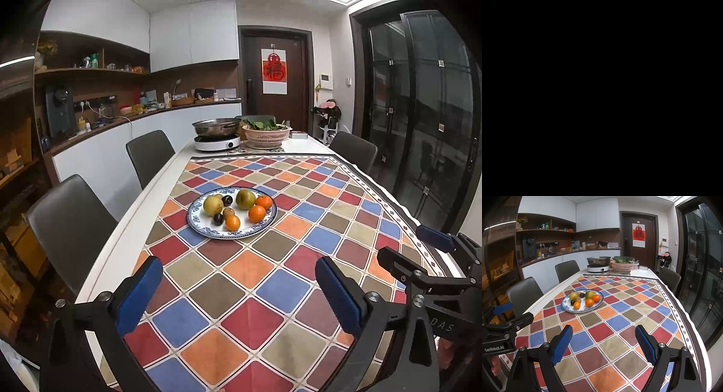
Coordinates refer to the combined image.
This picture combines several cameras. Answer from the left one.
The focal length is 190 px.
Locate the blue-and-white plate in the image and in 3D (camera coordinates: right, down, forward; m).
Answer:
(271, 217), at (0.072, 0.028, 0.414)

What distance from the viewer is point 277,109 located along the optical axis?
224.9cm

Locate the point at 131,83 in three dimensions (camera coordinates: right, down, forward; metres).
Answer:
(-1.289, -1.467, 1.594)

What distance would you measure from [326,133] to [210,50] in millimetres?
1662

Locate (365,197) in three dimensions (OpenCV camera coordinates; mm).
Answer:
(405, -24, 494)

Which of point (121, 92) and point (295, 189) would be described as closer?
point (295, 189)

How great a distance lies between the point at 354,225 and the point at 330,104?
7.046 ft

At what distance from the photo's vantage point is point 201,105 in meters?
1.802

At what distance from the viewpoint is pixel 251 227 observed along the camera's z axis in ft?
1.285

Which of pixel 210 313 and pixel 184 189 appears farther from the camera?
pixel 184 189

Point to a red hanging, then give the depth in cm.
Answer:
[273,70], 195.4 cm

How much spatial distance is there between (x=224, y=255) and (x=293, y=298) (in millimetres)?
152

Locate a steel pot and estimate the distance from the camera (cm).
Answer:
(217, 125), 81.7 cm

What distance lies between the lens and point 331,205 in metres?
0.466

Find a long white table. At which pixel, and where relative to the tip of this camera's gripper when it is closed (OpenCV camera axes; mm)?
[126,241], offset (-268, 52, 248)

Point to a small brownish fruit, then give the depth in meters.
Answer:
(228,211), 0.420 meters

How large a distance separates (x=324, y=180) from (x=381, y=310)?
0.600m

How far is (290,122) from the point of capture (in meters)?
2.341

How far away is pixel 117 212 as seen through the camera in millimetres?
1051

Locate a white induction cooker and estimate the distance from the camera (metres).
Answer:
(217, 142), 0.858 metres

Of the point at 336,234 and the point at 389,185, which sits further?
the point at 389,185

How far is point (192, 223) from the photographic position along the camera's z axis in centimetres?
40.7

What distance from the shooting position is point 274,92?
2117mm
